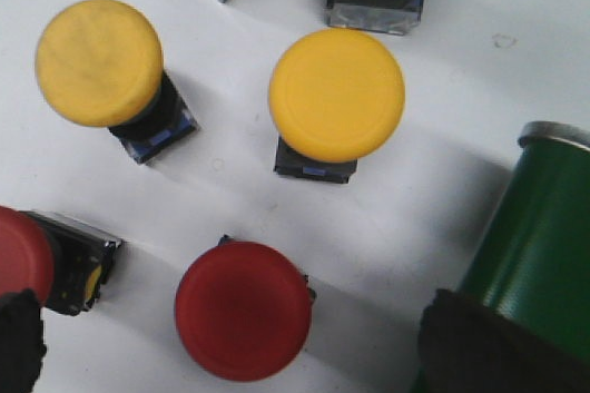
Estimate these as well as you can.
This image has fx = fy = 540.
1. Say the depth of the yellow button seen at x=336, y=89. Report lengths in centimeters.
15.3
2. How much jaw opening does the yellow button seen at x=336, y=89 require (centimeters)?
3.7
